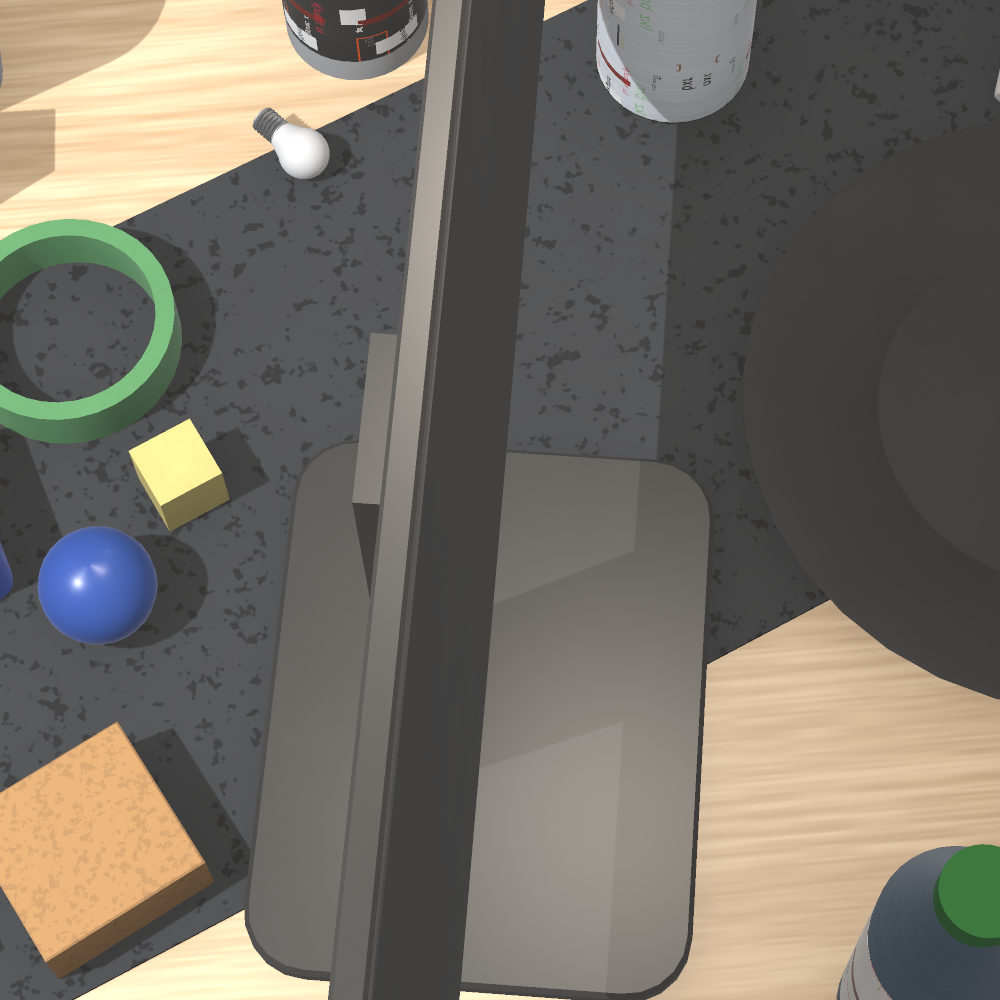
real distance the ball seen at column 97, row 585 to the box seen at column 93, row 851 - 102 millimetres
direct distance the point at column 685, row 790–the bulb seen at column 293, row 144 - 321 millimetres
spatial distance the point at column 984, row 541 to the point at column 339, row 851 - 285 millimetres
